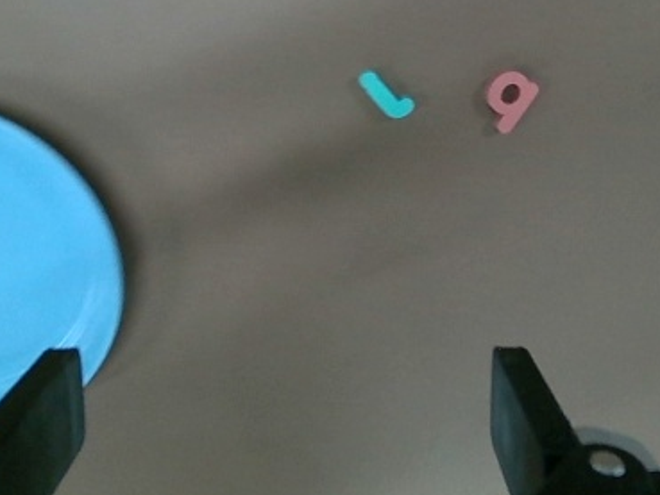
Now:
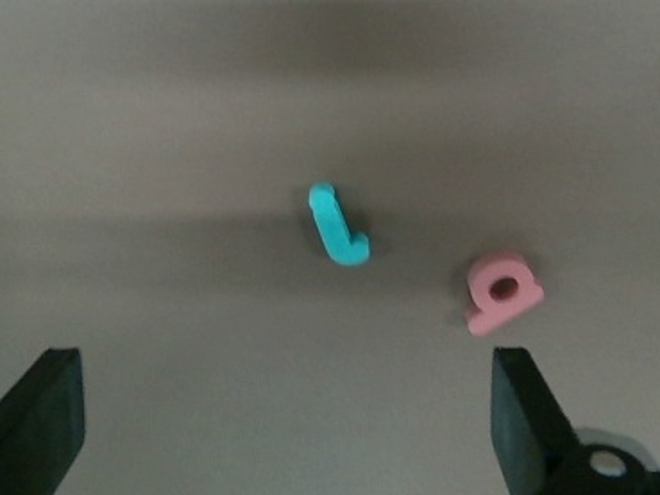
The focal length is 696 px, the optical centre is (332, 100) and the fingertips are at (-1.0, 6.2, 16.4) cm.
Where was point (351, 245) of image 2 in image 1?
[400, 102]
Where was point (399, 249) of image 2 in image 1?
[432, 94]
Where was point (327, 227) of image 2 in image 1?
[380, 97]
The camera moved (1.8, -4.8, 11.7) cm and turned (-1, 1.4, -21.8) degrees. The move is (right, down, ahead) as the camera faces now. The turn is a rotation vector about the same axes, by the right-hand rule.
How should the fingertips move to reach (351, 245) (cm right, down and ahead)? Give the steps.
Match in image 1: (400, 102)
Lens distortion: small
With the camera's turn undone = (400, 102) rotated by (1, -1.4, 21.8) degrees = (380, 112)
Disparity in y = 112 − 245 = -133 px
Pixels from centre = 112 − 100 = 12 px
Depth = (focal length × move down − pixels from centre × move ahead) / disparity = (696 × (-4.8) − 12 × 11.7) / (-133) = (-3340.8 − 140.4) / (-133) = -3481.2 / (-133) = 26.2 cm
Right of the camera = (x − centre x) × depth / focal length = (351 − 332) × 26.2 / 696 = 0.7 cm
Down from the camera = (y − centre y) × depth / focal length = (245 − 100) × 26.2 / 696 = 5.5 cm
From the fingertips = (right, down, depth) − fingertips = (0.7, 5.5, 26.2) − (-1.0, 6.2, 16.4) = (1.7, -0.7, 9.8) cm
Would the fingertips close on that exact spot? no
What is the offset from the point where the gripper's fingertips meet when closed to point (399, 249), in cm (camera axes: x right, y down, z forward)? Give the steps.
Match in image 1: (432, 94)
Lens distortion: small
With the camera's turn undone = (432, 94) rotated by (1, -1.4, 21.8) degrees = (412, 116)
Disparity in y = 116 − 249 = -133 px
Pixels from centre = 116 − 100 = 16 px
Depth = (focal length × move down − pixels from centre × move ahead) / disparity = (696 × (-4.8) − 16 × 11.7) / (-133) = (-3340.8 − 187.2) / (-133) = -3528 / (-133) = 26.5 cm
Right of the camera = (x − centre x) × depth / focal length = (399 − 332) × 26.5 / 696 = 2.6 cm
Down from the camera = (y − centre y) × depth / focal length = (249 − 100) × 26.5 / 696 = 5.7 cm
From the fingertips = (right, down, depth) − fingertips = (2.6, 5.7, 26.5) − (-1.0, 6.2, 16.4) = (3.6, -0.5, 10.1) cm
Would the fingertips close on that exact spot? no
